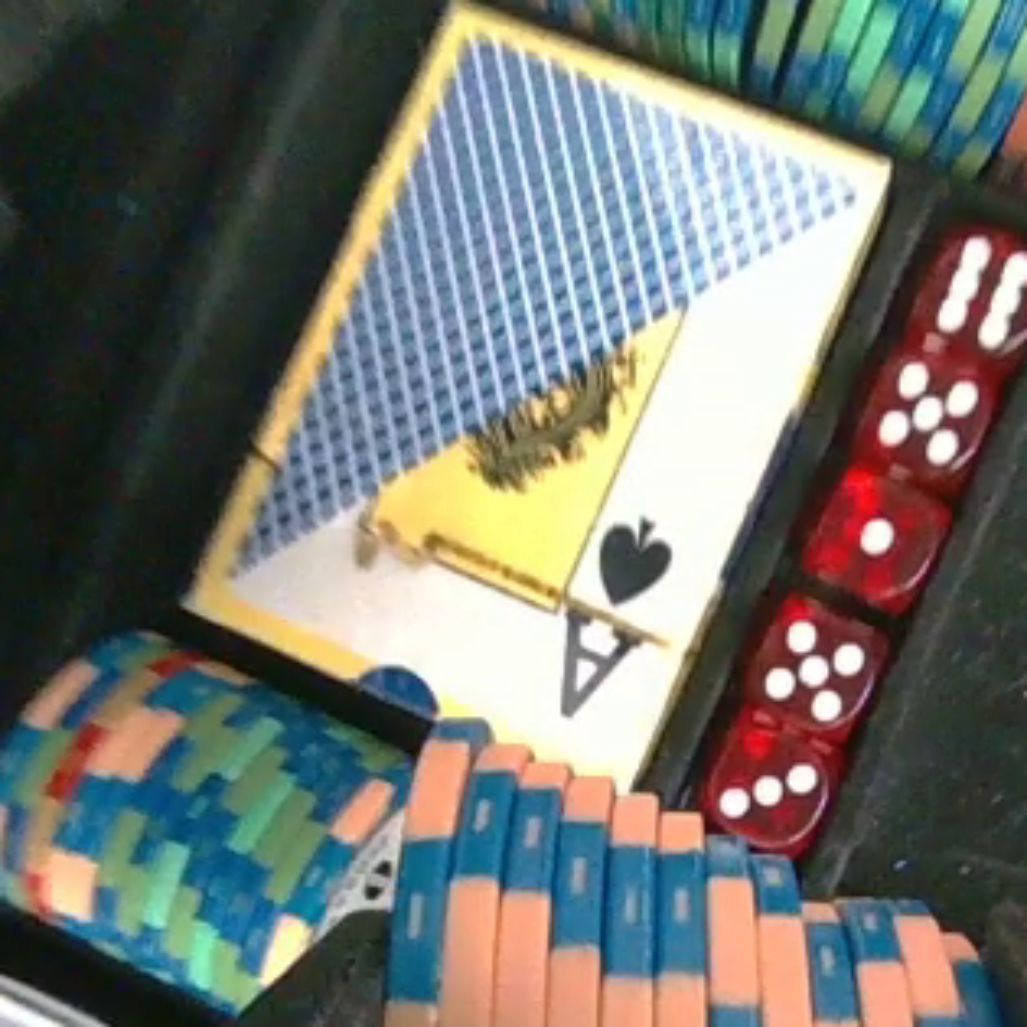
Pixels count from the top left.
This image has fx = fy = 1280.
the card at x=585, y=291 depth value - 7 in
